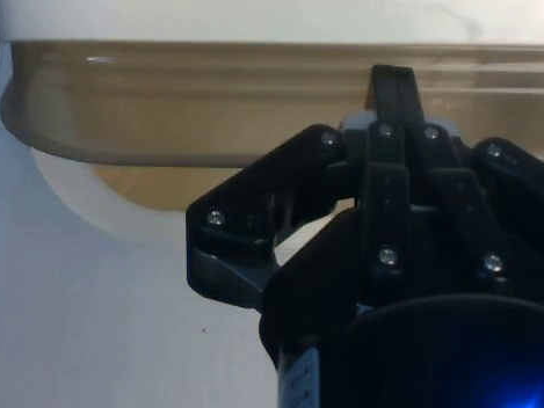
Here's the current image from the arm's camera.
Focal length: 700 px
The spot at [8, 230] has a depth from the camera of 54.9 cm.
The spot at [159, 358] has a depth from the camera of 57.5 cm.
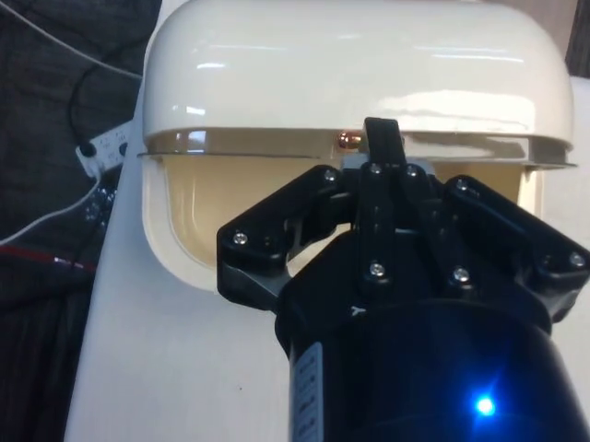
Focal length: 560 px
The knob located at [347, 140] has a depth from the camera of 36.2 cm.
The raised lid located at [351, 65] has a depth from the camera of 38.2 cm.
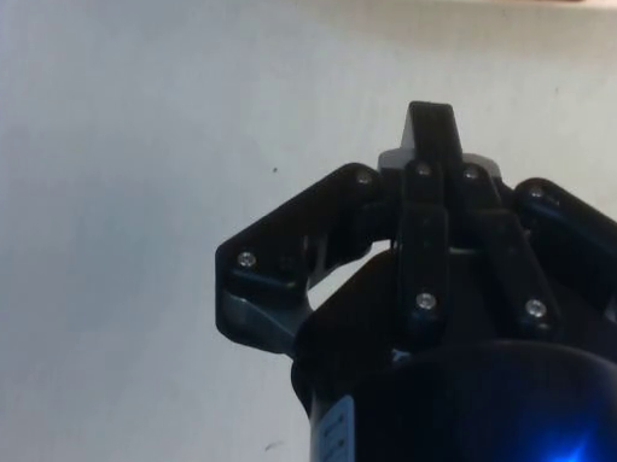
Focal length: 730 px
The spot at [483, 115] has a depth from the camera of 43.9 cm.
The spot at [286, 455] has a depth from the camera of 54.9 cm.
